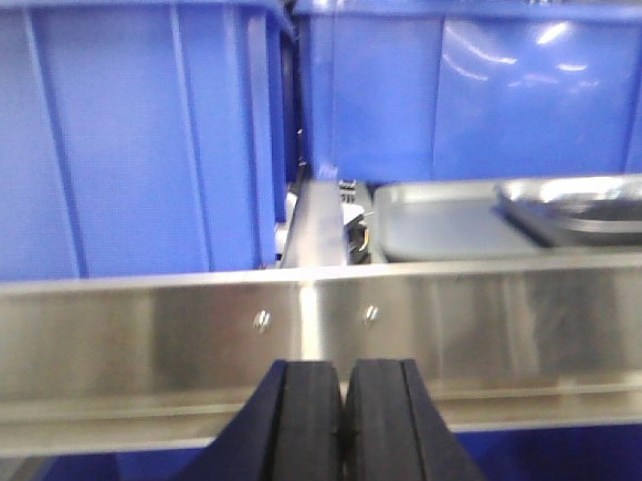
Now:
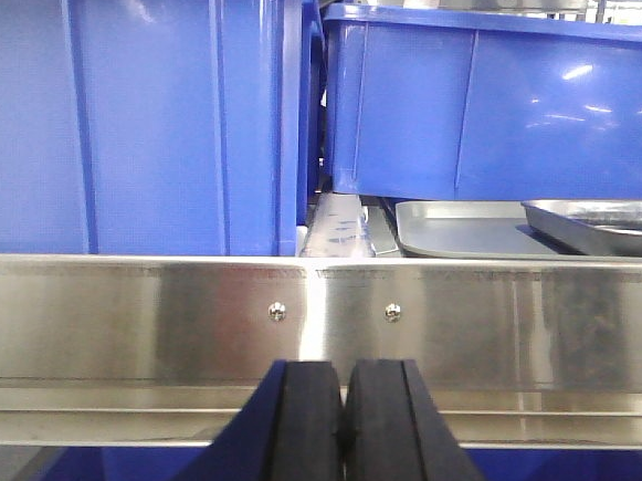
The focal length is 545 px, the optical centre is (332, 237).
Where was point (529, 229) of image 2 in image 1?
[502, 213]
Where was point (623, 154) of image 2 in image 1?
[594, 127]
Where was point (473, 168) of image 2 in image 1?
[448, 150]
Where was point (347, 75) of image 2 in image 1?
[320, 66]
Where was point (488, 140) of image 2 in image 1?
[462, 122]
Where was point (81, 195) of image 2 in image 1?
[65, 219]
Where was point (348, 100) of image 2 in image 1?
[322, 90]
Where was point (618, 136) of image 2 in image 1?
[588, 110]
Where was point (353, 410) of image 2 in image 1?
on the gripper
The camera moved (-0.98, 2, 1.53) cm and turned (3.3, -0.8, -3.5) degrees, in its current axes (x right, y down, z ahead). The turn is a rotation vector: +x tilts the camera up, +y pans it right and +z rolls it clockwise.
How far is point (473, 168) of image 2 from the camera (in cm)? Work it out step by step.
Match in image 1: (448, 150)
Lens distortion: small
Corrected for the turn = (448, 150) rotated by (-3.3, 0.8, 3.5) degrees = (459, 189)
Disparity in y = 189 - 168 = 21 px
Pixels from centre = 189 - 237 = -48 px
Depth = (focal length × move down - pixels from centre × move ahead) / disparity = (545 × 2 - (-48) × 1.53) / 21 = (1090 - (-73.44)) / 21 = 1163.44 / 21 = 55.4 cm
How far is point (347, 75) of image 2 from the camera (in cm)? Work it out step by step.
Match in image 1: (320, 66)
Lens distortion: small
Corrected for the turn = (320, 66) rotated by (-3.3, 0.8, 3.5) degrees = (337, 100)
Disparity in y = 100 - 75 = 25 px
Pixels from centre = 100 - 237 = -137 px
Depth = (focal length × move down - pixels from centre × move ahead) / disparity = (545 × 2 - (-137) × 1.53) / 25 = (1090 - (-209.61)) / 25 = 1299.61 / 25 = 52.0 cm
